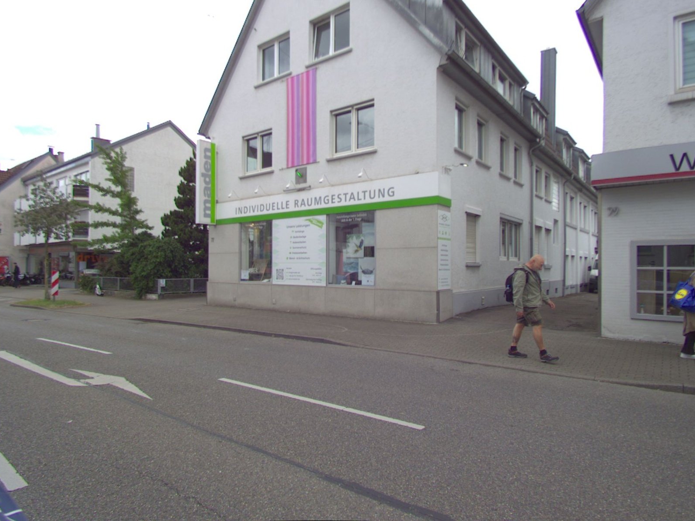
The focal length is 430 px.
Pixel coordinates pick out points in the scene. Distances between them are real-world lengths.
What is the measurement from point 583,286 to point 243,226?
23064mm

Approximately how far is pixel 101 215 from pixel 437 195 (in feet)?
89.2

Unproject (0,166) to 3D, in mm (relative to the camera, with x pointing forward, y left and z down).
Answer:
(46042, 38675, -10196)

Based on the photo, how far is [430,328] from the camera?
10.6 metres

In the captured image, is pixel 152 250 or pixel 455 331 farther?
pixel 152 250

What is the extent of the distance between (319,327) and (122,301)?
521 inches

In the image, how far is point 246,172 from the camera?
52.1ft

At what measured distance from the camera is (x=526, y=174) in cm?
1792

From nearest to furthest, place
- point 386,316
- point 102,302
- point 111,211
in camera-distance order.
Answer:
point 386,316 < point 102,302 < point 111,211

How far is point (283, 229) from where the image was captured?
566 inches

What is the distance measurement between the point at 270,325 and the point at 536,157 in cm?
1435

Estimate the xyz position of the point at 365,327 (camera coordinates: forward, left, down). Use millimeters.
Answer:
(10848, -445, 1613)

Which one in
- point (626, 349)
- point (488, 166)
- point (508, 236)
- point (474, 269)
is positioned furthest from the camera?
point (508, 236)

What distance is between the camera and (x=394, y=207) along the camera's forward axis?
39.0 feet

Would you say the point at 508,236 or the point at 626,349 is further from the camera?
the point at 508,236

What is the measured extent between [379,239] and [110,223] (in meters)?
25.6

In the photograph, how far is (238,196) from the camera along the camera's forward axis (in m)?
15.9

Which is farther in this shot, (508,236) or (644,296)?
(508,236)

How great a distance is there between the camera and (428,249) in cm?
1131

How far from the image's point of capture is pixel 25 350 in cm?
770

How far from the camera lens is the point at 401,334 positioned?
32.9 ft

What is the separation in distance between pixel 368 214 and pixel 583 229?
20554 mm

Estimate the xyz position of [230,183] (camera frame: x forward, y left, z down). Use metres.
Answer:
(16.18, 4.46, -2.82)
